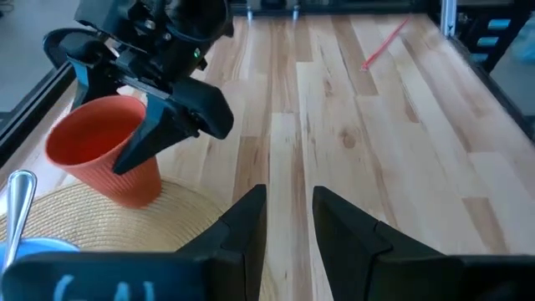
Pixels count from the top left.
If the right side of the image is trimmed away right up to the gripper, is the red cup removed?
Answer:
no
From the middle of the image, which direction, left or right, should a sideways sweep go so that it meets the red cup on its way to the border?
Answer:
left
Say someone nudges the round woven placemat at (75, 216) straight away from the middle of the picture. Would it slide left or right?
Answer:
left
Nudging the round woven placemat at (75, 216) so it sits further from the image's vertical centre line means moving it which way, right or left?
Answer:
left
